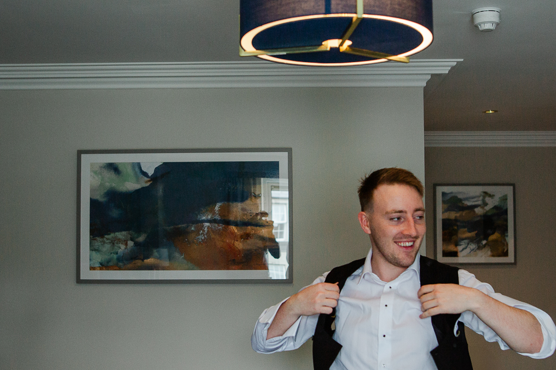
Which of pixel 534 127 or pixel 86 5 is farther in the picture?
pixel 534 127

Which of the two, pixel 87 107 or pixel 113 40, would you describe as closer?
pixel 113 40

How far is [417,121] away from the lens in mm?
3984

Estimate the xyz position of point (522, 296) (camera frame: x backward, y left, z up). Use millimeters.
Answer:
(-6440, -2209, -1009)

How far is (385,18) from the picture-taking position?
1.70 m

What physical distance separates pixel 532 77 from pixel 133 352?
2.81 meters

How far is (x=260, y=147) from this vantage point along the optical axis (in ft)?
13.2

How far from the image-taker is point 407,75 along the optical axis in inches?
154

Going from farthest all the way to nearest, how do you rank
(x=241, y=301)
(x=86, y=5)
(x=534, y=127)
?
(x=534, y=127), (x=241, y=301), (x=86, y=5)

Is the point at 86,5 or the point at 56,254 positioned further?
the point at 56,254

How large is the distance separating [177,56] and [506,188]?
12.7 ft

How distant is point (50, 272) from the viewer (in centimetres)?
407

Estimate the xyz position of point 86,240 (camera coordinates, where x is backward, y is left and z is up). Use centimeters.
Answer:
(-403, 107, -31)

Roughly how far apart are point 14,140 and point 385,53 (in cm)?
277

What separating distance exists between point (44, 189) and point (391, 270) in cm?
258

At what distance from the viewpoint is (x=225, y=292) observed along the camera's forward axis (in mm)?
3981

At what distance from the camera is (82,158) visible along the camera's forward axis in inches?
160

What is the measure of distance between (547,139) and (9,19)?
4.98 m

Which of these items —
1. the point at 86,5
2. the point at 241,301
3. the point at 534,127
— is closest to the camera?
the point at 86,5

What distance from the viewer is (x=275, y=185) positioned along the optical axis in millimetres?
3981

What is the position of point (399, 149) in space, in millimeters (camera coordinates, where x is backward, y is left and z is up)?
(-3976, -672, 195)

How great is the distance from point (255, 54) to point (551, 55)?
2.40 meters

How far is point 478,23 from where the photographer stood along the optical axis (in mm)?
3048
